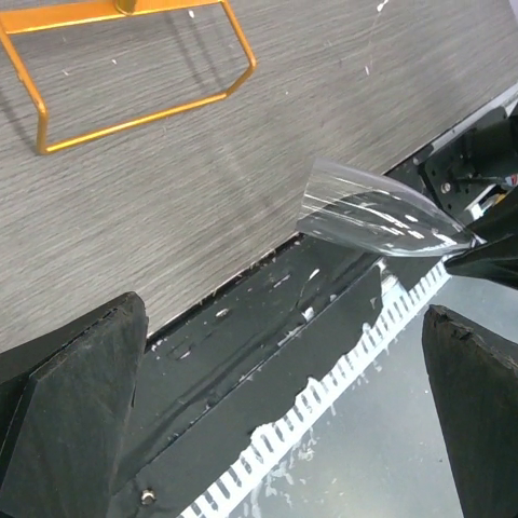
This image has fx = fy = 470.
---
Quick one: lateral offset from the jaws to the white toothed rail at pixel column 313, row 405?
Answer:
right: 0.7 in
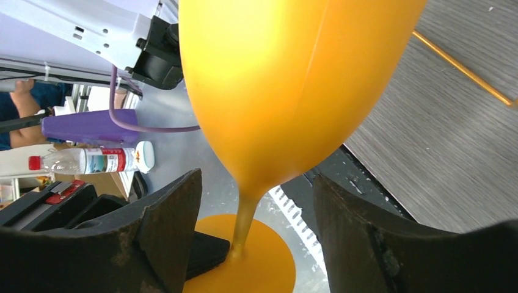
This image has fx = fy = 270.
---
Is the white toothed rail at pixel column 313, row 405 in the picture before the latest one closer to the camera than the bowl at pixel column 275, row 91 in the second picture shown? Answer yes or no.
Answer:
no
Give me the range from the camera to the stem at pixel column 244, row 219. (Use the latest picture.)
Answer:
5.5 in
